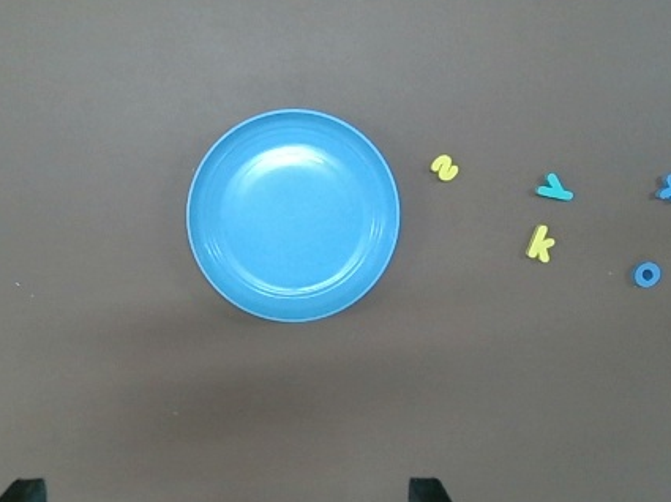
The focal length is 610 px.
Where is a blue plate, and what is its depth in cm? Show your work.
Location: (292, 207)
Edge pixels: (218, 290), (367, 141)
Apparent size = sqrt((367 - 218)^2 + (290 - 141)^2) = 211 px
Real size ≈ 19.6 cm
Depth = focal length * real size / apparent size = 610 * 19.6 / 211 = 56.7 cm
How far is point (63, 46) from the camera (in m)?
0.562
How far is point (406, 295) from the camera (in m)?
0.602
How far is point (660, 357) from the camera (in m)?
0.615
